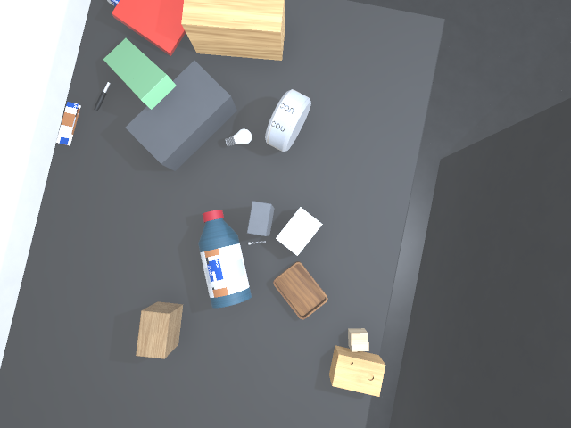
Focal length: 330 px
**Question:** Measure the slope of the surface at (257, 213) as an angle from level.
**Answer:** Approx. 0 degrees

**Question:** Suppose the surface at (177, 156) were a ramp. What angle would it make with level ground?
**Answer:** Approx. 90 degrees

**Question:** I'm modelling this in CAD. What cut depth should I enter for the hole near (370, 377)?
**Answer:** Approx. 0.004 m

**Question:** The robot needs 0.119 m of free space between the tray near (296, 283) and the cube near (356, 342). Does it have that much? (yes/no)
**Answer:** No

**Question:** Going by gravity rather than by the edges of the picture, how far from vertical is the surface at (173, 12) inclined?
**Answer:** Approx. 73 degrees

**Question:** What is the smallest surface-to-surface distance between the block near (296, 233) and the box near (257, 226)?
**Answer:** Approx. 0.011 m

